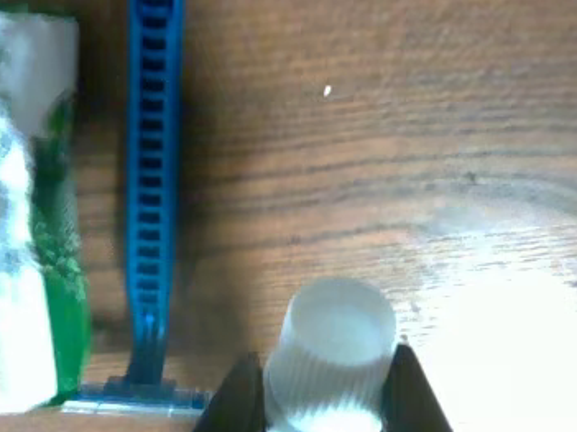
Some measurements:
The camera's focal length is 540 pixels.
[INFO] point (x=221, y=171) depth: 0.133 m
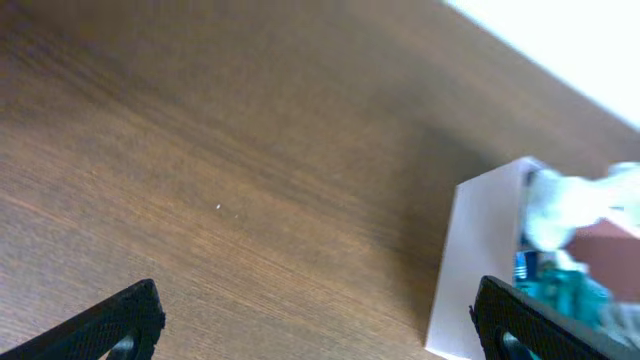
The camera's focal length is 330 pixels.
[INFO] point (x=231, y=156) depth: 0.307 m
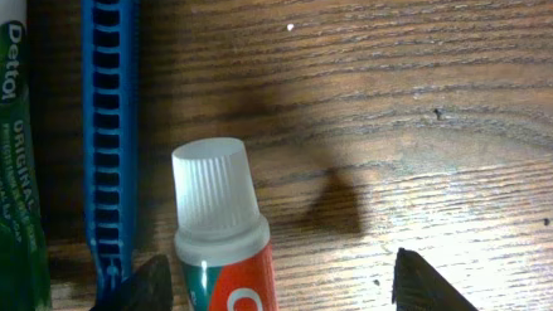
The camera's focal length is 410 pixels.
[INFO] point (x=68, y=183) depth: 0.101 m
